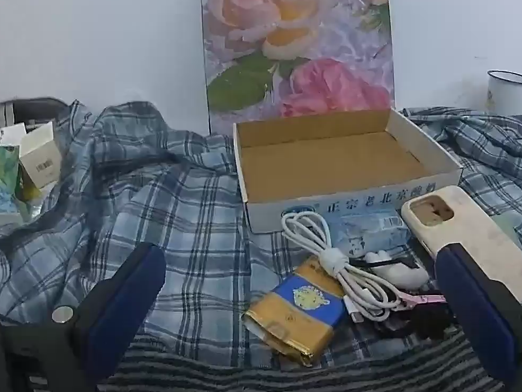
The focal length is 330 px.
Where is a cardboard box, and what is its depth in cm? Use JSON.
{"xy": [341, 160], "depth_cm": 42.4}
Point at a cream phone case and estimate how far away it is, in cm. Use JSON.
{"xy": [452, 215], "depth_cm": 27.3}
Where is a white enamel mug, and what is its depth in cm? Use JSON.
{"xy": [511, 93], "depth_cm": 49.2}
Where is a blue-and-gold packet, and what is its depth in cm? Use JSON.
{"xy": [296, 318], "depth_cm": 19.3}
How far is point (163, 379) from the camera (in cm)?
13.3
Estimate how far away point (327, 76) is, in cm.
48.8
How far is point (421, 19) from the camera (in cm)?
53.8
